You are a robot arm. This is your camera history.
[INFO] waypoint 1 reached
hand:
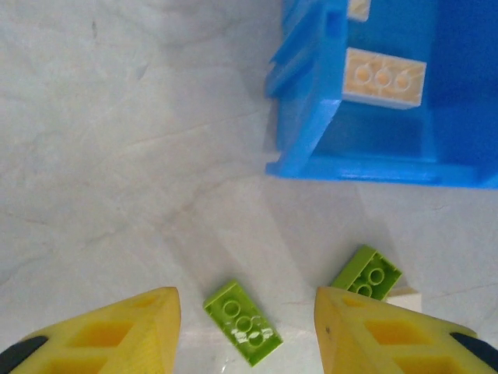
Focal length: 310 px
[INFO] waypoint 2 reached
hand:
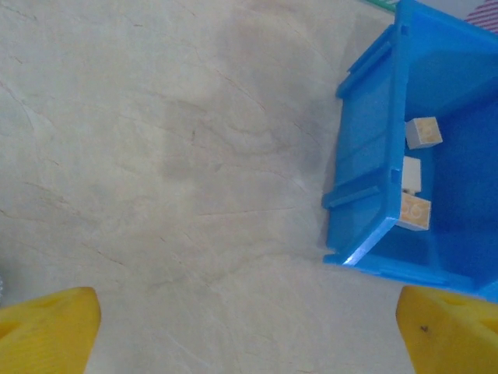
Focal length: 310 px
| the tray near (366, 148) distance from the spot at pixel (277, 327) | 7.3 in |
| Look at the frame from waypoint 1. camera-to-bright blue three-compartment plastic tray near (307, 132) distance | 5.8 in |
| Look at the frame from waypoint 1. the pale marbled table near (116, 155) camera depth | 8.6 in |
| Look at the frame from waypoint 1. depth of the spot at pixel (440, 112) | 9.6 in |
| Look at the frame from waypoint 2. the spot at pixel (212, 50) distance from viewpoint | 13.4 in |
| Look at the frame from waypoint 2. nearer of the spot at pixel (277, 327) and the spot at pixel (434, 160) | the spot at pixel (277, 327) |
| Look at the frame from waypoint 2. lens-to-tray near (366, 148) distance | 10.9 in |
